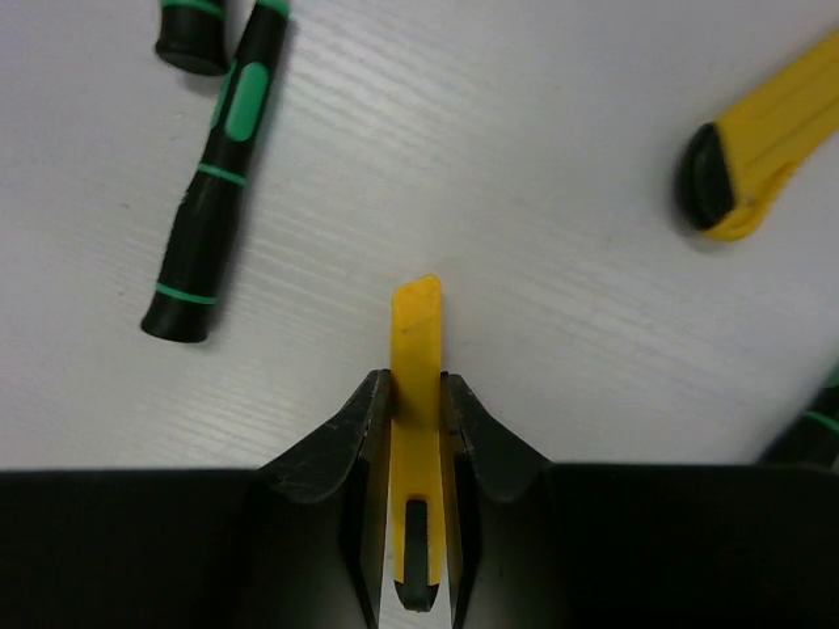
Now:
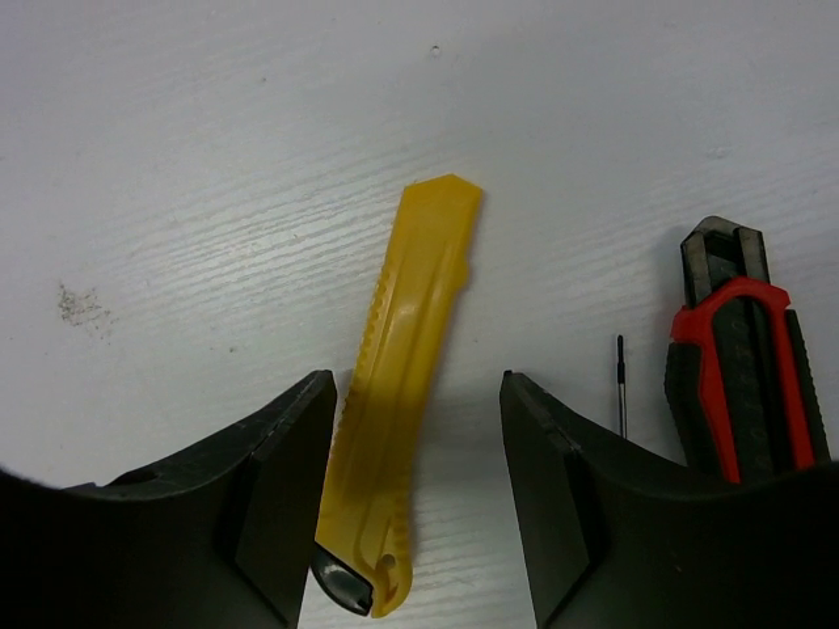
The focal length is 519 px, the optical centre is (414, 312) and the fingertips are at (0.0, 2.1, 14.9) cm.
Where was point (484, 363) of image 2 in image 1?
out of view
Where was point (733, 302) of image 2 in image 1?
out of view
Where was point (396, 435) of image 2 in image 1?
out of view
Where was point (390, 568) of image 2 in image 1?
[745, 207]
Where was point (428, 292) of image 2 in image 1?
out of view
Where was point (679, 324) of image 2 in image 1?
out of view
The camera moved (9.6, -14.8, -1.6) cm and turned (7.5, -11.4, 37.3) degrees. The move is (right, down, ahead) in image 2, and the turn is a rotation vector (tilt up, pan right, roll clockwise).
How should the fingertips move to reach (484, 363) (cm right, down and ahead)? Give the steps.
Same point in image 1: out of view, so can't triangulate
Depth ~ 15.2 cm
Right of the camera = (x - centre x) * depth / focal length = (484 - 414) * 15.2 / 519 = 2.1 cm
Down from the camera = (y - centre y) * depth / focal length = (363 - 312) * 15.2 / 519 = 1.5 cm
From the fingertips = (right, down, depth) - fingertips = (2.1, 1.5, 15.2) - (0.0, 2.1, 14.9) = (2.1, -0.6, 0.3) cm
If I closed now, would that point be between the fingertips? maybe
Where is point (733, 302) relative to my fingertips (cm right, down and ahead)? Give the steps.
Same point in image 1: out of view, so can't triangulate
Depth ~ 13.1 cm
Right of the camera ~ 8.2 cm
Down from the camera ~ -0.3 cm
From the fingertips = (right, down, depth) - fingertips = (8.2, -0.3, 13.1) - (0.0, 2.1, 14.9) = (8.2, -2.4, -1.8) cm
If I closed now, would that point be between the fingertips? no
